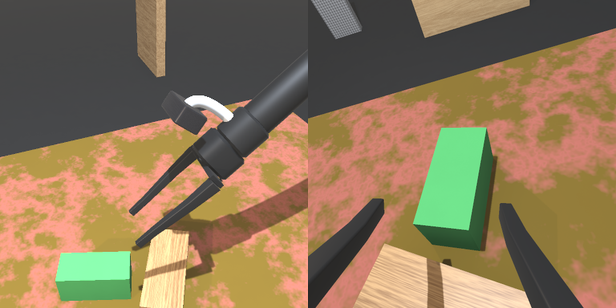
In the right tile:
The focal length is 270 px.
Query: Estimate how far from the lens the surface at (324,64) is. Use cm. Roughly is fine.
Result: 201 cm
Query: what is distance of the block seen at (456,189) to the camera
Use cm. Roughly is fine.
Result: 21 cm
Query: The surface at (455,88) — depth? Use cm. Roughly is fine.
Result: 36 cm
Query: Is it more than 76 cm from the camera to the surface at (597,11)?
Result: yes
